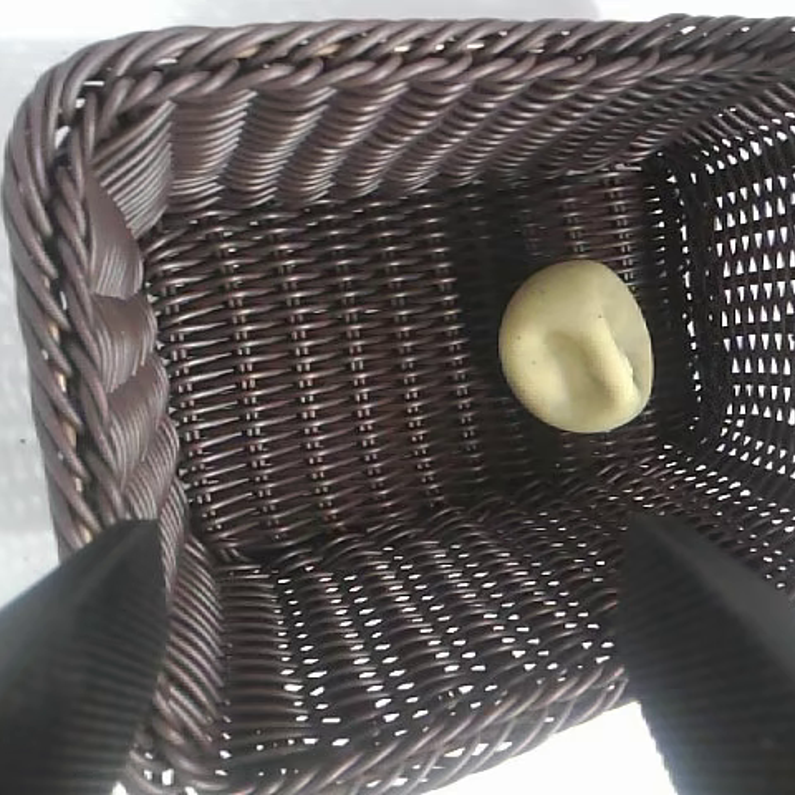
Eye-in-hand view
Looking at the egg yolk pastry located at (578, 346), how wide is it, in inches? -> Approximately 2.2in
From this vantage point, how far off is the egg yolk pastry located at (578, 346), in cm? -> Approximately 31.5cm
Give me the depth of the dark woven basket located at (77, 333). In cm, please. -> Approximately 18.2cm
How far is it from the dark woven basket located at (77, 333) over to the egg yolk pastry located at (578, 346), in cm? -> Approximately 18.9cm
